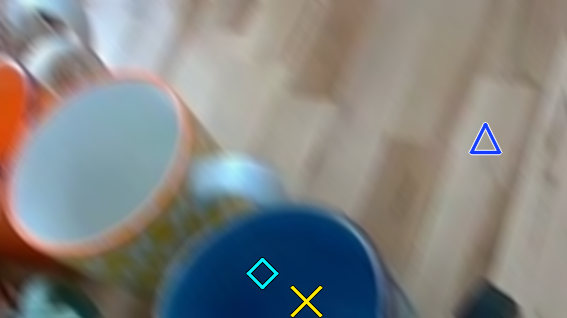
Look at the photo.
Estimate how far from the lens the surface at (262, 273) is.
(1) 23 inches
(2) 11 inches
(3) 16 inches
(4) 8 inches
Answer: (2) 11 inches
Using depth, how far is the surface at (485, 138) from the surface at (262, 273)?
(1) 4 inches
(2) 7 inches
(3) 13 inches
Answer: (2) 7 inches
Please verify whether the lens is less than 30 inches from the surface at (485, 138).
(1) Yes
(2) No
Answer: (1) Yes
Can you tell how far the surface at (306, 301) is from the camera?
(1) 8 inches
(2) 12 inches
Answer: (2) 12 inches
